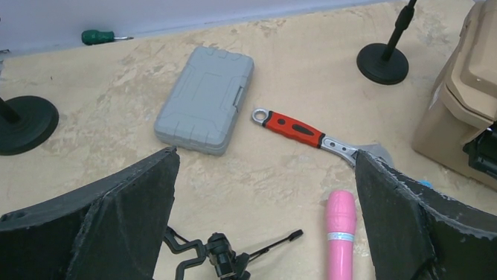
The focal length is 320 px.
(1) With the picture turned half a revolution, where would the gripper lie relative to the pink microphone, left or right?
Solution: right
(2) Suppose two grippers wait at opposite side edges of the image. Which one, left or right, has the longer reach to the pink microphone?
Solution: left
